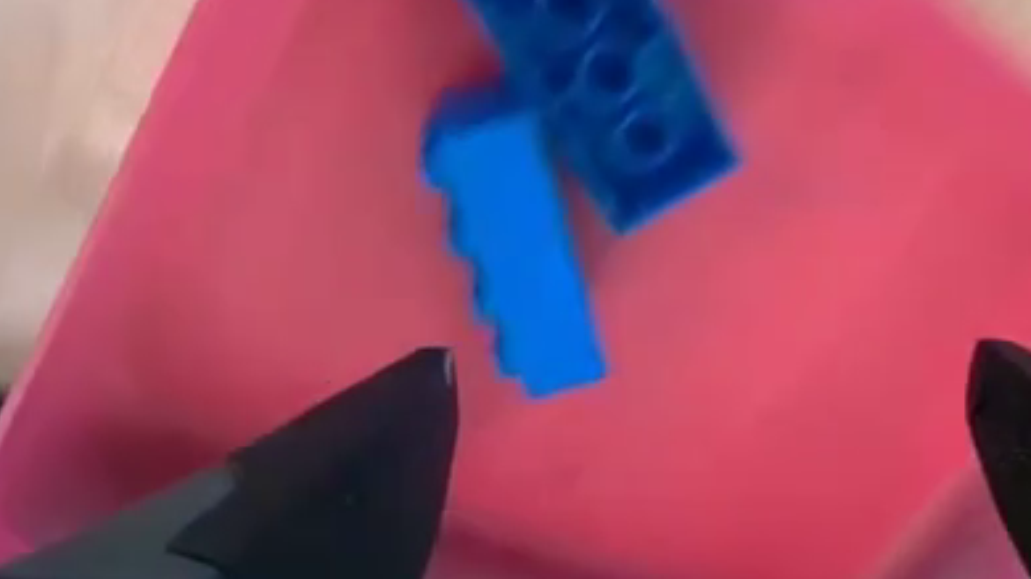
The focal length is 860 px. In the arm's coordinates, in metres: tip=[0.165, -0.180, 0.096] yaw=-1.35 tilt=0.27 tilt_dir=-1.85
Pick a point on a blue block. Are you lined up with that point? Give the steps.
Blue block: at (577, 22)
Going straight down, the gripper lands at: (593, 155)
Gap right in the image ~ -0.002 m
Gap up in the image ~ 0.027 m
Image right, in the arm's axes = (cos(yaw), sin(yaw)) = (cos(-1.35), sin(-1.35)) = (0.219, -0.976)
Image up, in the arm's axes = (-sin(yaw), cos(yaw)) = (0.976, 0.219)
Move = gap right * image right + gap up * image up = -0.002 * (0.219, -0.976) + 0.027 * (0.976, 0.219) = (0.026, 0.008) m
New position = tip + move = (0.165, -0.180) + (0.026, 0.008) = (0.191, -0.172) m
Distance to move = sqrt(0.026**2 + 0.008**2) = 0.027 m
Lined up (within 0.02 m)? 0.027 >= 0.02, so no
